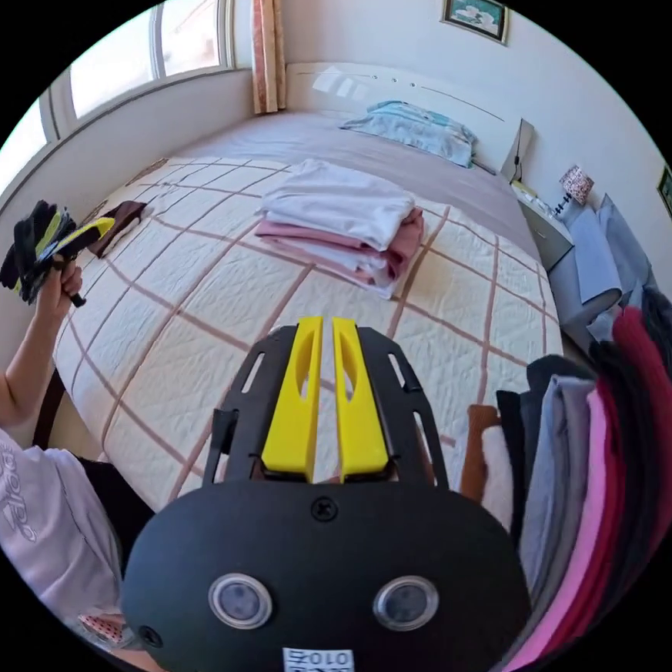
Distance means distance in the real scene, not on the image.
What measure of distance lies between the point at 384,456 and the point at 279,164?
2.914ft

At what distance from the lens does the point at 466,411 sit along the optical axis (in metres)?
0.289

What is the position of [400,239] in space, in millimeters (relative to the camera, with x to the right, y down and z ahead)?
(108, -161, 334)

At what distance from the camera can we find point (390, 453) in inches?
2.37

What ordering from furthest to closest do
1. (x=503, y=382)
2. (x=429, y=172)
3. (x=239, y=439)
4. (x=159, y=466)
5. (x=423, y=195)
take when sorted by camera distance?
(x=429, y=172), (x=423, y=195), (x=503, y=382), (x=159, y=466), (x=239, y=439)

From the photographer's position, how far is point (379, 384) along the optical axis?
3.23 inches

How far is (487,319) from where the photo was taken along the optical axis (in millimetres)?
372

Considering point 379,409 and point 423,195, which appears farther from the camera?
point 423,195

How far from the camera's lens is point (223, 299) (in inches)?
13.53

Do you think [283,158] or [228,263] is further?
[283,158]

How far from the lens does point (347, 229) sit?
12.26 inches

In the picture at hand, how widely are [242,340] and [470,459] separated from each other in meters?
0.360

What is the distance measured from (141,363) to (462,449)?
1.750 feet

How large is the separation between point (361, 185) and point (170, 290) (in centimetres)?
42.5

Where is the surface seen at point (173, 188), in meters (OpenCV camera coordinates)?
(-0.587, -0.551, 0.547)

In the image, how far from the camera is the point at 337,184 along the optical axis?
0.363 metres

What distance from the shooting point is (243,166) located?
61.3cm

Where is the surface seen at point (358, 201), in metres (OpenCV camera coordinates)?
(0.041, -0.241, 0.345)

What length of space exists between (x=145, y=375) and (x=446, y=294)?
0.561 meters

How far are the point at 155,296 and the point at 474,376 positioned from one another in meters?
0.610

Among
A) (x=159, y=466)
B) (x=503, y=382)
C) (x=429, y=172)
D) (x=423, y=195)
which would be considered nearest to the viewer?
(x=159, y=466)

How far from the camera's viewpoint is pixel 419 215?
38.5cm

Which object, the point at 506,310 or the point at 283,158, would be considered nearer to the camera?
the point at 506,310
